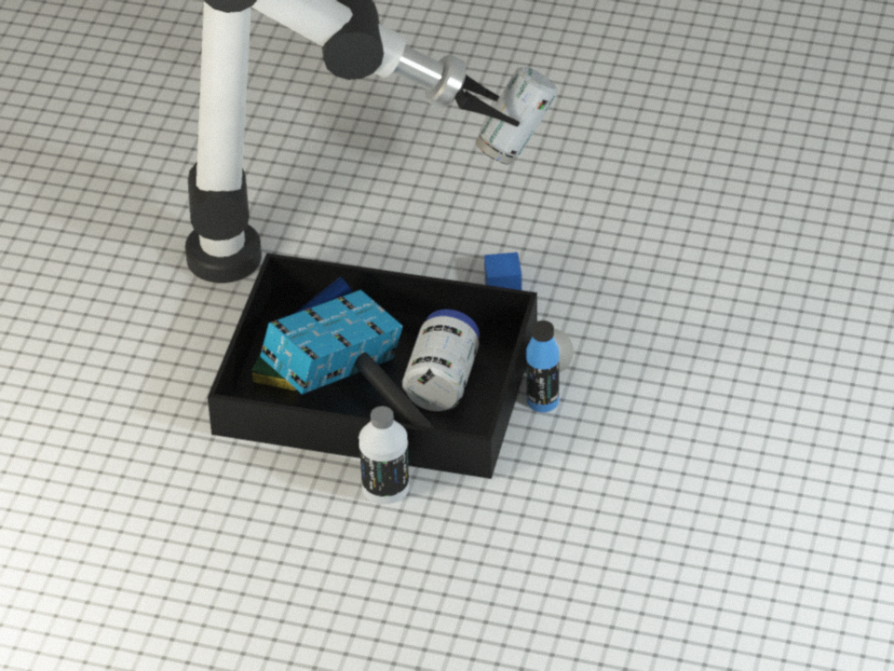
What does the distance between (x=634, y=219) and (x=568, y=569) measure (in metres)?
0.704

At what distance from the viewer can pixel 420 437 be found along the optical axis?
406.9 centimetres

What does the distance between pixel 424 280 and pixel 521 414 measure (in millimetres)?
251

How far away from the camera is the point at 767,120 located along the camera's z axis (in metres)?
4.627

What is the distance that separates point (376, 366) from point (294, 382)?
0.389ft

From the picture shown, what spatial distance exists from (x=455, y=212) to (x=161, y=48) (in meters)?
0.620

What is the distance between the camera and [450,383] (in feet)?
13.556

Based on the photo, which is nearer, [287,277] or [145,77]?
[287,277]

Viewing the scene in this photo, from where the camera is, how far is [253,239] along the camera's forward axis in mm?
4402

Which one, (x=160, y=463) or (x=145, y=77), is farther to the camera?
(x=145, y=77)

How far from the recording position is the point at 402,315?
4326 mm

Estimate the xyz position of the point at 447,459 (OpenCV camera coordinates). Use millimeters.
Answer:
(1, 170, 4087)

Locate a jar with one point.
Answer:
(521, 107)

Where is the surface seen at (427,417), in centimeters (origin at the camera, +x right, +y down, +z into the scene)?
(-2.7, 11.4, 417.7)

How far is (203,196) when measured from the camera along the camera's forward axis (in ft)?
14.073

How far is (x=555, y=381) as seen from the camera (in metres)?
4.152

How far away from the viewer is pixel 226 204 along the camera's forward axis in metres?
4.290

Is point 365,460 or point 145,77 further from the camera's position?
point 145,77
